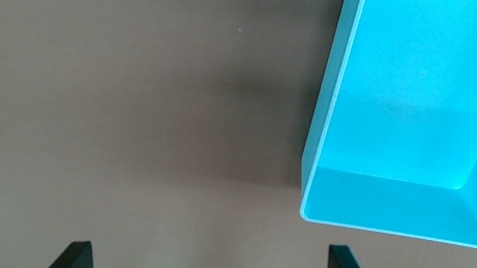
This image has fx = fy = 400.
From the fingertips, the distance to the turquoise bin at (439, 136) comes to 43 cm.
